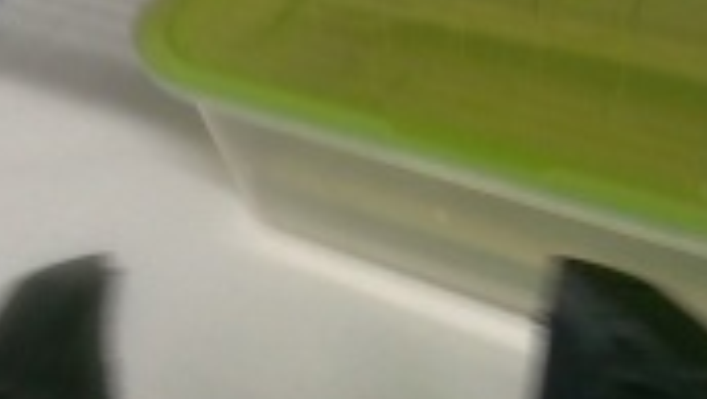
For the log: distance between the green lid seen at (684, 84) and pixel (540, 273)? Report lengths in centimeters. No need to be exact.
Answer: Approx. 8cm.
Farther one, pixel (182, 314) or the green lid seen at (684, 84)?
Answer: The green lid seen at (684, 84).
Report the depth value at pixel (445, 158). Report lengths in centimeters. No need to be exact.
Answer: Approx. 15cm.
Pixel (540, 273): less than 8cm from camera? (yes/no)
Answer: No.
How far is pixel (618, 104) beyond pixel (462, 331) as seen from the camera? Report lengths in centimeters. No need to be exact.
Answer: Approx. 4cm.
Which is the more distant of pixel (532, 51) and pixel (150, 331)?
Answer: Pixel (532, 51).
